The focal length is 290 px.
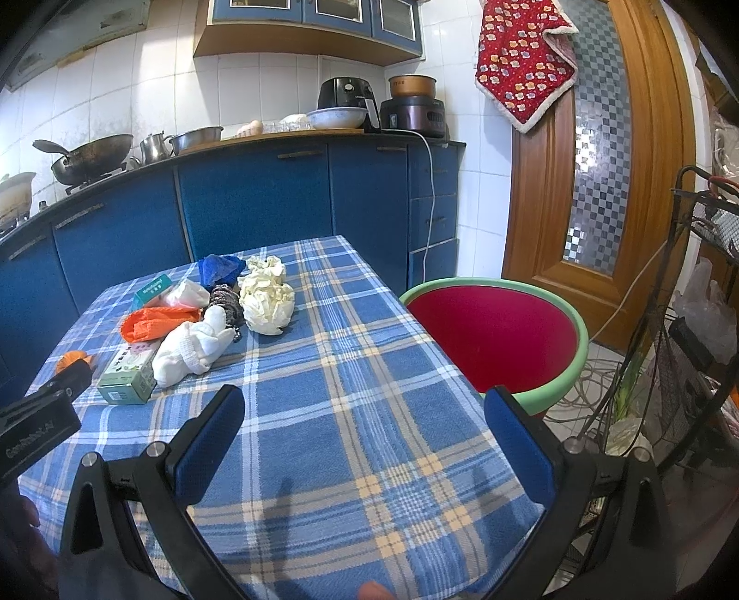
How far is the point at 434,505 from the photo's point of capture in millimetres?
123

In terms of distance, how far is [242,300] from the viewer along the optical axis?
27.2 centimetres

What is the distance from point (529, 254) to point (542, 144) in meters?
0.502

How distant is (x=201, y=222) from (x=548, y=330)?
0.797m

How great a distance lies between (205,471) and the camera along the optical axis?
0.068 m

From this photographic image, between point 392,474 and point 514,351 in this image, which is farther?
point 514,351

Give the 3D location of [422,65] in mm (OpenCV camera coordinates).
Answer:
(307, -1302, 1110)

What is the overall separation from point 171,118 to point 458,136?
4.395 ft

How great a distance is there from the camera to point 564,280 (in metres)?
1.029

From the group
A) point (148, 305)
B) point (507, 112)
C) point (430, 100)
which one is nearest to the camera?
point (148, 305)

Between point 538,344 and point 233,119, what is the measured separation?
1345 millimetres

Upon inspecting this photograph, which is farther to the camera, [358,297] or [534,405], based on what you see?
[358,297]

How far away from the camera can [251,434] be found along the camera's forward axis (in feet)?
0.559

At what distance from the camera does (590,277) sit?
932mm

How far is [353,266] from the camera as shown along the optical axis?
16.46 inches

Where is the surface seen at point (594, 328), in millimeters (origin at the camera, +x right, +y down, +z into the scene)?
(1035, 107, 976)

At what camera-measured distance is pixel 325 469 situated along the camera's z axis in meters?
0.149
